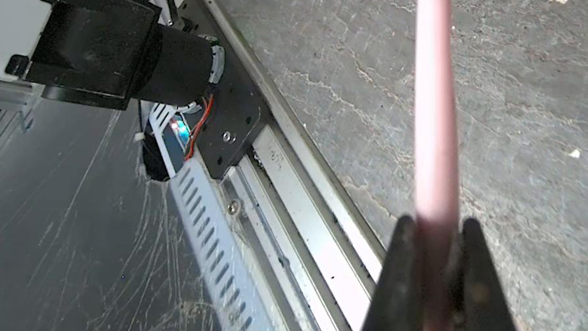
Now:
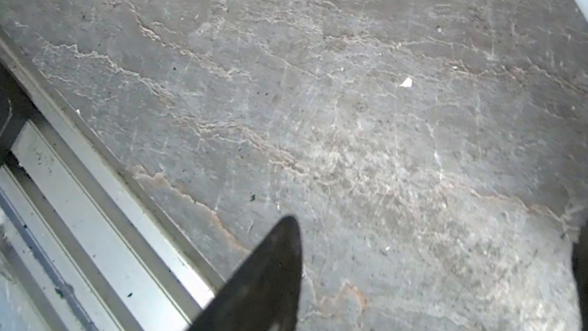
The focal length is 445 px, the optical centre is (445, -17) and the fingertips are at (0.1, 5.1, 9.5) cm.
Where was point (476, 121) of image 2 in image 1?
out of view
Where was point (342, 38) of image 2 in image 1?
[521, 107]
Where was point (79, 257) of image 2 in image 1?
[295, 238]
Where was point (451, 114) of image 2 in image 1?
out of view
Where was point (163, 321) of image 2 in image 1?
[356, 305]
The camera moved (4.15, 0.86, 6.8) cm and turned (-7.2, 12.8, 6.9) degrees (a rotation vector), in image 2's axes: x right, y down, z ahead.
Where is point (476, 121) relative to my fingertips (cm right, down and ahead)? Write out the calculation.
Same point in image 1: out of view, so can't triangulate
Estimated depth: about 19.3 cm
Right of the camera: about 1.3 cm
Down from the camera: about 5.6 cm
Offset = (right, down, depth) - fingertips = (1.3, 5.6, 19.3) - (0.1, 5.1, 9.5) = (1.2, 0.5, 9.8) cm
Between the fingers? no
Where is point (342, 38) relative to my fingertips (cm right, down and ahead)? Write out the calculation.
Same point in image 1: (521, 107)
Lens distortion: small
Without the rotation = (521, 107) rotated by (7.2, -12.8, -6.9) degrees = (431, 43)
Parallax in x = 431 - 342 = 89 px
Pixels from centre = 431 - 445 = -14 px
Depth = (focal length * move right - pixels from centre * move ahead) / parallax = (445 * 4.15 - (-14) * 6.8) / 89 = (1846.75 - (-95.2)) / 89 = 1941.95 / 89 = 21.8 cm
Right of the camera: about -5.1 cm
Down from the camera: about 2.5 cm
Offset = (right, down, depth) - fingertips = (-5.1, 2.5, 21.8) - (0.1, 5.1, 9.5) = (-5.2, -2.6, 12.3) cm
Between the fingers? no
